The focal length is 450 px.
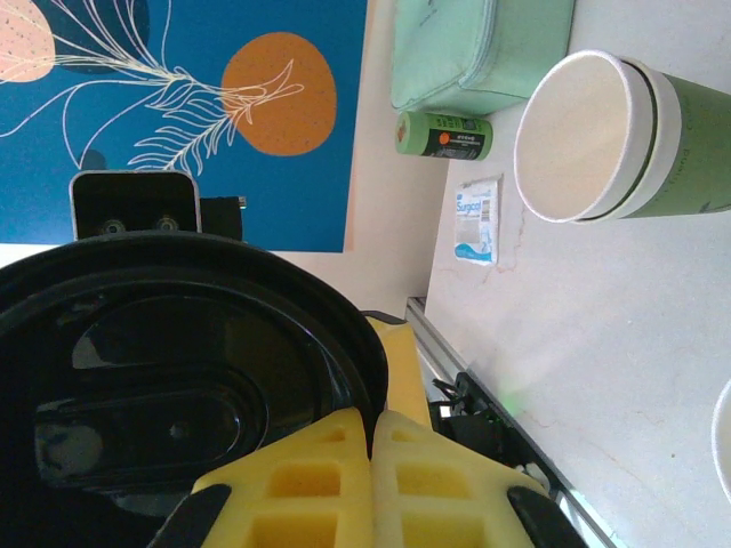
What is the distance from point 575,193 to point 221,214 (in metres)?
0.190

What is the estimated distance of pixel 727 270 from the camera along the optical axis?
27.8 centimetres

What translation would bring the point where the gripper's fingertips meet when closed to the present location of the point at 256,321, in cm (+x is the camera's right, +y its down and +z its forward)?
(-2.4, -2.4, 0.0)

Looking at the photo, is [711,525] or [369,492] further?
[711,525]

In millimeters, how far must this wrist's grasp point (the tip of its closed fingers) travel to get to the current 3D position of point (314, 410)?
15

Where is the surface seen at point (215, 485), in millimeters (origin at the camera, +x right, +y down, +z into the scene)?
(-21, 30, 63)

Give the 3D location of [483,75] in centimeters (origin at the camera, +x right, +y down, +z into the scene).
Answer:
(11.2, -18.5, 41.7)

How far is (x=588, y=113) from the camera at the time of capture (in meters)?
0.266

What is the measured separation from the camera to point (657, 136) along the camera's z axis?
0.205 metres

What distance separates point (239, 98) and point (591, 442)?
0.575m

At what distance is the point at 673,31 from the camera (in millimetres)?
315

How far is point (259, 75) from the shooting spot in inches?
23.80

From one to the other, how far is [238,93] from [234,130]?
0.050 m

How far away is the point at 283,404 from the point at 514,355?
435 mm

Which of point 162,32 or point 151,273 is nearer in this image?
point 151,273

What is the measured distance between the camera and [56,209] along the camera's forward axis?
1.970 feet

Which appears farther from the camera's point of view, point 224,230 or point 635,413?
point 635,413

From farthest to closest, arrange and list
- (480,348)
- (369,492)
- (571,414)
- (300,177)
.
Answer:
(300,177), (480,348), (571,414), (369,492)

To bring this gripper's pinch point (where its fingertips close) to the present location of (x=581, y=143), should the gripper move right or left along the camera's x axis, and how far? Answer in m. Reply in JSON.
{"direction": "right", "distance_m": 0.132}

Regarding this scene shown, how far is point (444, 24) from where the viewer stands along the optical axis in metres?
0.459

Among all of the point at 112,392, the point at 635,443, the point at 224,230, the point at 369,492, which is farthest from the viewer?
the point at 635,443

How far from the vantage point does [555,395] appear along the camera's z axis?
42.7 cm

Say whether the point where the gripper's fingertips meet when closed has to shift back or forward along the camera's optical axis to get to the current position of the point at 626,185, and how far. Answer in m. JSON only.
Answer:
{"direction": "forward", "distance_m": 0.119}

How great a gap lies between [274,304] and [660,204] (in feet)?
0.766

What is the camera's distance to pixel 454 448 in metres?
0.075

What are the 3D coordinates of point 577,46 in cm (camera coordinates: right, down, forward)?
(19.4, -20.7, 40.3)

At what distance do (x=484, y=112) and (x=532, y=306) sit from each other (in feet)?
0.772
